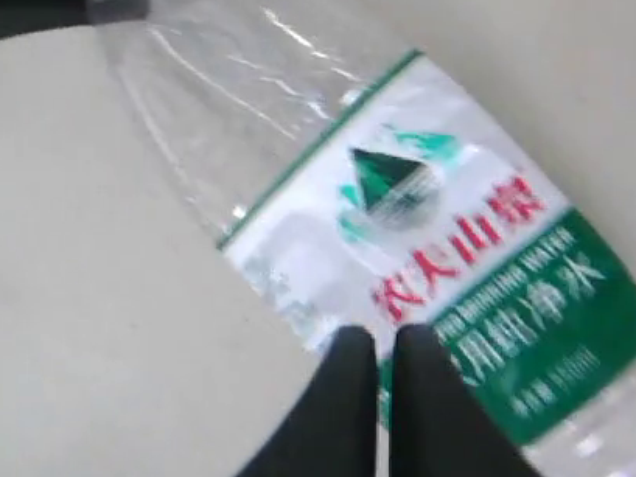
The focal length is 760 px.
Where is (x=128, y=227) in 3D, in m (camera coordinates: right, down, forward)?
(-0.065, -0.004, 0.273)

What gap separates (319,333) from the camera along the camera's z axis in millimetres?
177

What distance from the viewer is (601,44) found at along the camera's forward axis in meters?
0.191

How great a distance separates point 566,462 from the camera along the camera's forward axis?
0.230 metres

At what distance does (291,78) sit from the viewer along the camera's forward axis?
0.225 m

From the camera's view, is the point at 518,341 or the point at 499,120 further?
the point at 499,120

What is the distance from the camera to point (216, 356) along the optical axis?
0.890 ft

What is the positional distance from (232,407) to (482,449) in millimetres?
200

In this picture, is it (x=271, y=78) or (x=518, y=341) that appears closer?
(x=518, y=341)

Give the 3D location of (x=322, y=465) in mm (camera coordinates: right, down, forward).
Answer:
(1, 23, 80)

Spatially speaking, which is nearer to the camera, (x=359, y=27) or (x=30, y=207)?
(x=359, y=27)

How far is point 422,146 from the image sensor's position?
0.174 metres

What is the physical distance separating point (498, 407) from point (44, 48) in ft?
0.640

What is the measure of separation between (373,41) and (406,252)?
0.245 ft

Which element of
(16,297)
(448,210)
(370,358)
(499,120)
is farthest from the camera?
(16,297)

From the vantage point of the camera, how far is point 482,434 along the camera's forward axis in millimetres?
86

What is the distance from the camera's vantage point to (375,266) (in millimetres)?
174

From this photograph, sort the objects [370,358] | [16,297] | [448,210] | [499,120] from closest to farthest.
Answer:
[370,358] → [448,210] → [499,120] → [16,297]

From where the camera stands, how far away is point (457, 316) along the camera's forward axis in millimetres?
173

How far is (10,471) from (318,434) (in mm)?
279

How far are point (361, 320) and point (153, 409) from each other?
140 mm

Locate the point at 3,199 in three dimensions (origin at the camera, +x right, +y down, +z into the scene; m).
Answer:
(-0.115, -0.015, 0.295)

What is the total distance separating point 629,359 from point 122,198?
17.4cm
